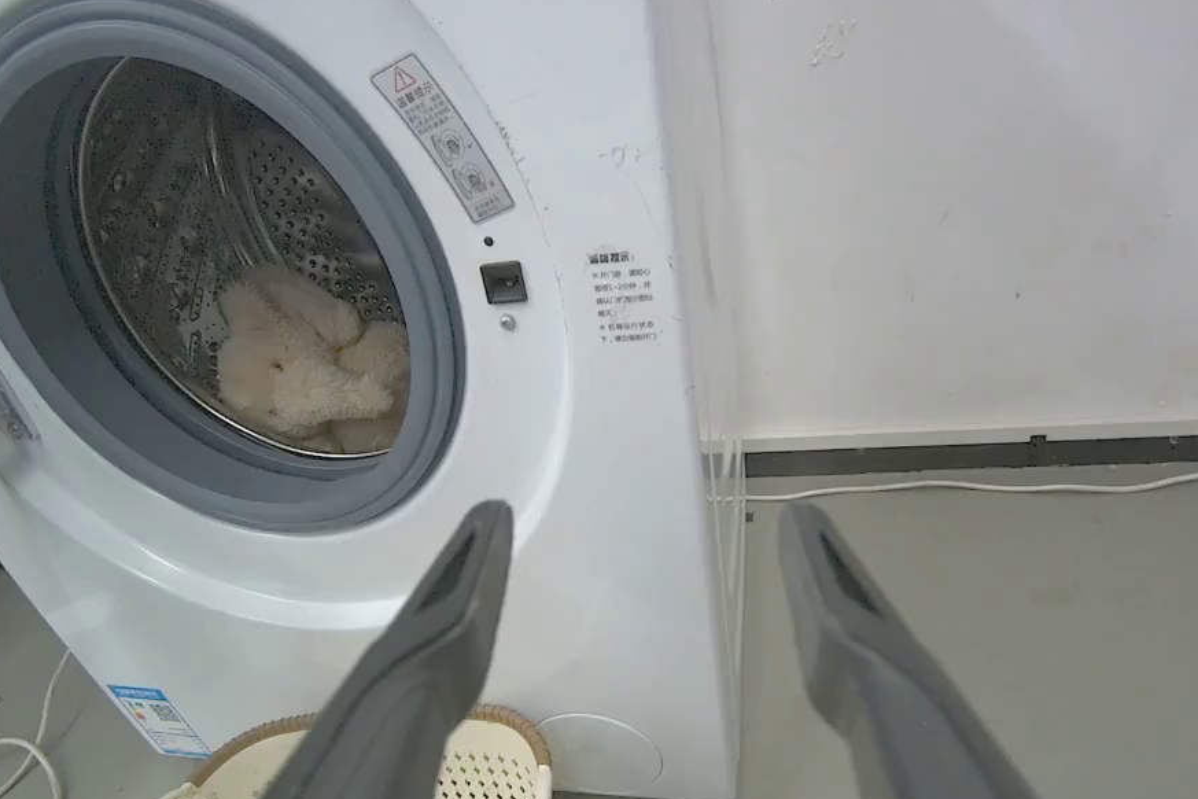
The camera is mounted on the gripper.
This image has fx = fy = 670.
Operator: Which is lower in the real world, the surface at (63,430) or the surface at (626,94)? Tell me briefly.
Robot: The surface at (63,430) is lower.
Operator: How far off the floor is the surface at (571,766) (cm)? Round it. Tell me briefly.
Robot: It's 7 cm up.
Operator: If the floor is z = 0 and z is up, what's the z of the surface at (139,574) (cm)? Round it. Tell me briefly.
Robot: It's 28 cm up.
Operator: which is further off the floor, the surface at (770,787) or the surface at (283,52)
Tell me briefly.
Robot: The surface at (283,52) is higher.
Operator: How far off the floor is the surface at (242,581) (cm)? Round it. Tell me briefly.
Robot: It's 26 cm up.
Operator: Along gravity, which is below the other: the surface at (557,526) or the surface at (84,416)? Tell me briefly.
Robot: The surface at (557,526) is lower.
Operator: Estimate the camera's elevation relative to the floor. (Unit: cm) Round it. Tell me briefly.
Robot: The camera is at 58 cm.
